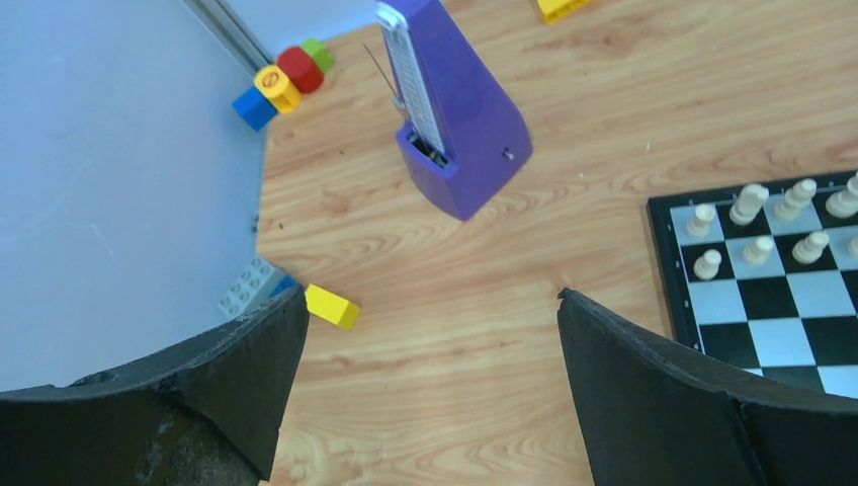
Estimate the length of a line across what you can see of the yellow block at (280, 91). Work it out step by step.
Physical size ≈ 6.8 cm
Edge pixels: (261, 70), (295, 107)
Size in pixels = √((295 - 261)² + (107 - 70)²) = 50 px
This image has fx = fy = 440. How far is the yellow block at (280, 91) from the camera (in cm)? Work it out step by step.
Distance = focal length · physical size / size in pixels = 440 · 6.8 / 50 = 59.8 cm
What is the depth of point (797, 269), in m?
0.310
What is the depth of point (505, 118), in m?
0.379
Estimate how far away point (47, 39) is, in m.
0.354
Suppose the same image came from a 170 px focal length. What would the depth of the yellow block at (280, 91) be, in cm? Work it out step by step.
Distance = focal length · physical size / size in pixels = 170 · 6.8 / 50 = 23.1 cm
